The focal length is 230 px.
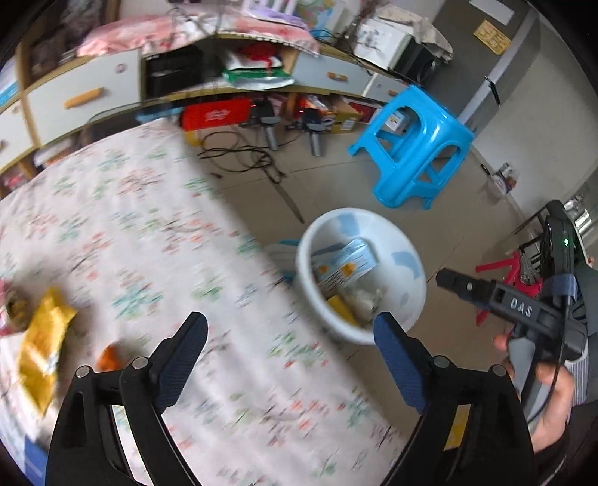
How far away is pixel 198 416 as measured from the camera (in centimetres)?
13.8

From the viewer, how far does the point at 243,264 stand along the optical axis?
8.53 inches

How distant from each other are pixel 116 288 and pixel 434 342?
86.2 cm

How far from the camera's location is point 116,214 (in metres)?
0.194

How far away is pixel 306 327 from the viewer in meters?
0.205

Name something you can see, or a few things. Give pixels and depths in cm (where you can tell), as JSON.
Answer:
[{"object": "white bin", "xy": [401, 269], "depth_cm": 33.3}, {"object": "orange scrap", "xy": [110, 357], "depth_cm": 12.4}, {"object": "yellow wrapper", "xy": [41, 348]}, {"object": "floral tablecloth", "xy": [157, 239], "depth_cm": 19.9}, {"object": "blue stool", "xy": [414, 150], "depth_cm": 70.2}]

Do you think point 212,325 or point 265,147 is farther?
point 265,147

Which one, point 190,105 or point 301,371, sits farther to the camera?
point 190,105

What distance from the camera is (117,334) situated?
0.479 feet

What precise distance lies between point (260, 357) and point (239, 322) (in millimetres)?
35

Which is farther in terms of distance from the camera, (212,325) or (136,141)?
(136,141)

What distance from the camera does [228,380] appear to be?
6.36 inches

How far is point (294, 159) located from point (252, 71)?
0.382 m

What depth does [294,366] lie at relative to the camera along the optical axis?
0.600ft

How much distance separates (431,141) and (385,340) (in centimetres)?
83.2

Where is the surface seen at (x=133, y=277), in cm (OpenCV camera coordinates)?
(-14.6, 2.4, 17.5)

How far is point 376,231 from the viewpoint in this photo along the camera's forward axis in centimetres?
34.3

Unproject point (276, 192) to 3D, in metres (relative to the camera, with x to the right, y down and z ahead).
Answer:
(-0.052, -0.189, 0.717)
